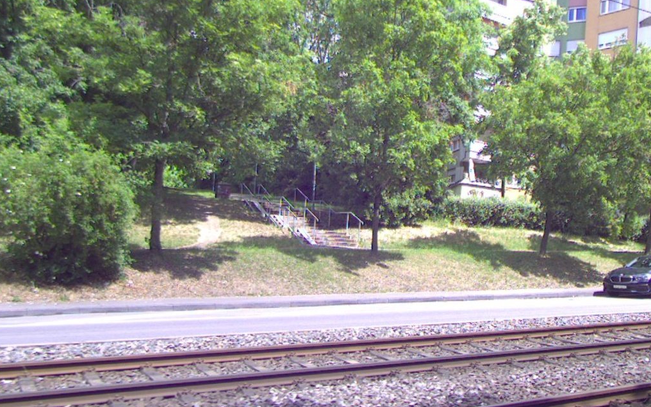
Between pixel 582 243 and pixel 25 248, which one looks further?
pixel 582 243

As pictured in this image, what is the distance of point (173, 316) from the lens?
11685mm

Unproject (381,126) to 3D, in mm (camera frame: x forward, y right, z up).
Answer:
(20303, 1803, 2342)

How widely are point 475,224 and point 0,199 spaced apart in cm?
2375

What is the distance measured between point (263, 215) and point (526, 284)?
44.1 ft

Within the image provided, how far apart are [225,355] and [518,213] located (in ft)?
95.9

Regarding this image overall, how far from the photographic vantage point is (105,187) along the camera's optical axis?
15075mm

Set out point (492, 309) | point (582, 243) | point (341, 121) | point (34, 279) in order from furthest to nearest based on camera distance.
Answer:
point (582, 243) → point (341, 121) → point (34, 279) → point (492, 309)

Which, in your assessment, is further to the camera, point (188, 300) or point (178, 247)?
point (178, 247)

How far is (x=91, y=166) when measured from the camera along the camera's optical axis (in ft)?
46.6

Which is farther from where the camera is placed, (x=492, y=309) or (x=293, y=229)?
(x=293, y=229)

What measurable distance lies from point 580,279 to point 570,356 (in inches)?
664

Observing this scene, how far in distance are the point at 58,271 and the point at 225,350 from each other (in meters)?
8.87

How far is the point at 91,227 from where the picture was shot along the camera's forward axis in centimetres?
1487

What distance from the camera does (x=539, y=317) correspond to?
11971 millimetres

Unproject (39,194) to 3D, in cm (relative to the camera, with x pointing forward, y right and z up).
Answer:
(1432, -642, 19)

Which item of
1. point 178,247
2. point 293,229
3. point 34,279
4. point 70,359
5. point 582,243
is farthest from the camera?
point 582,243

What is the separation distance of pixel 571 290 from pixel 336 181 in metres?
14.2

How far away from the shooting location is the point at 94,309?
1304 centimetres

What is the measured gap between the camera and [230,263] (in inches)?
719

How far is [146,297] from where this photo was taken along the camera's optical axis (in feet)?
47.4

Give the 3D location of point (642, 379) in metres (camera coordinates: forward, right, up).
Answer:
(6.65, 3.42, -1.81)

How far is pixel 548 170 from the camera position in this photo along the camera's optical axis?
24.1m
